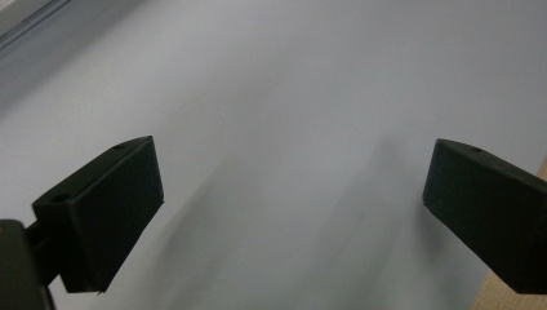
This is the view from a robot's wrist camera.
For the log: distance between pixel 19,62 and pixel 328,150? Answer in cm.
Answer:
About 17.1 cm.
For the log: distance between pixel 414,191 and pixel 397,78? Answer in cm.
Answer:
About 5.6 cm.
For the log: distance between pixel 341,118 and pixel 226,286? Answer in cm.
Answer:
About 8.4 cm.
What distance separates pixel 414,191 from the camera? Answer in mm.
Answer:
About 111 mm.
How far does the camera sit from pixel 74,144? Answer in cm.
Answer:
About 12.9 cm.
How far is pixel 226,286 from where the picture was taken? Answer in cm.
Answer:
About 10.1 cm.
